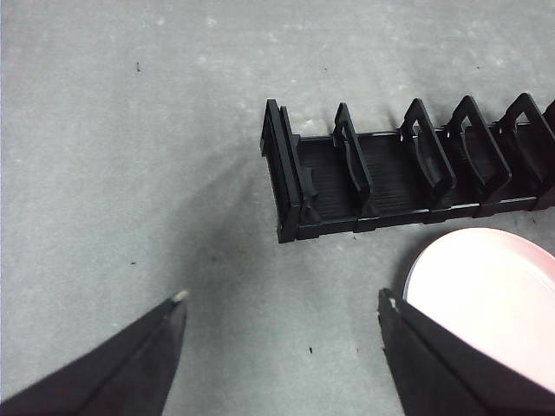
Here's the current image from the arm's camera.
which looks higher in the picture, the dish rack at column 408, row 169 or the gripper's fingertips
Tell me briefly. The dish rack at column 408, row 169 is higher in the picture.
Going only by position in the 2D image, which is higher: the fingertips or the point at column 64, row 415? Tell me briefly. The fingertips are higher in the 2D image.
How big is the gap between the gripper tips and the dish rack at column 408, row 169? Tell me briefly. Around 36.2 cm to the dish rack at column 408, row 169.
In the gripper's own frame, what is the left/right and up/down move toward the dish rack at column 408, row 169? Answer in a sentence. Move 14.1 cm to the right and 4.4 cm down.
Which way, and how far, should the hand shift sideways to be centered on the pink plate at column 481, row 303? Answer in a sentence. It comes to 19.5 cm to the right.
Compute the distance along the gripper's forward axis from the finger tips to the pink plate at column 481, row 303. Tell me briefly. Roughly 23.0 cm.
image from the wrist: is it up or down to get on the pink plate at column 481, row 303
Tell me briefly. Down, in the image.
